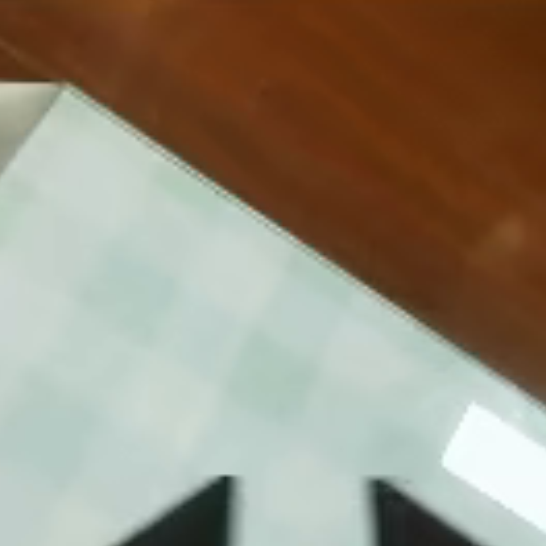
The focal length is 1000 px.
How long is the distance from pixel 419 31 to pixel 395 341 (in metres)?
0.228

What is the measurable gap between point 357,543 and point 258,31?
29.5 cm

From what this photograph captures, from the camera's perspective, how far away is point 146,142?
1.631 feet

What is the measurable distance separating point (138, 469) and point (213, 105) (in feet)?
0.692

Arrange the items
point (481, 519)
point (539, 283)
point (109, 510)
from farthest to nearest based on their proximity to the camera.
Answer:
point (539, 283), point (481, 519), point (109, 510)

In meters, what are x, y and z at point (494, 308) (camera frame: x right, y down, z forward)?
(0.126, 0.020, 0.565)

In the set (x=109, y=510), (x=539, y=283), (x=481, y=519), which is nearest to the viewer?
(x=109, y=510)

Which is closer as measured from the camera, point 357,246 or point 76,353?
point 76,353

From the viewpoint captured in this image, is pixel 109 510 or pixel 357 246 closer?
pixel 109 510

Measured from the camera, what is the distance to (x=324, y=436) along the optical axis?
1.540 ft

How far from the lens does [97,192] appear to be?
1.550ft

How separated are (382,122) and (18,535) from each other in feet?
1.058

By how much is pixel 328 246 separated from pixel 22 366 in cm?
18.3

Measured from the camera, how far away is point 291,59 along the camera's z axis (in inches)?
22.81

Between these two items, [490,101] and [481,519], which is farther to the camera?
[490,101]

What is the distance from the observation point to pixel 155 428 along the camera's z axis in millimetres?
434

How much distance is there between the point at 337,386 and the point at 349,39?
231mm

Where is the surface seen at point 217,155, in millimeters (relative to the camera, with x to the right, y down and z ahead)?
(-29, -61, 529)

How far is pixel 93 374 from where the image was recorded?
1.419 feet

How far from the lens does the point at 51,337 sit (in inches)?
17.00

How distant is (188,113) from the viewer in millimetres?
531

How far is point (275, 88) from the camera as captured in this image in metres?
0.564

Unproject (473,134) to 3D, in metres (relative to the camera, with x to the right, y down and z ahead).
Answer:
(0.124, -0.086, 0.620)
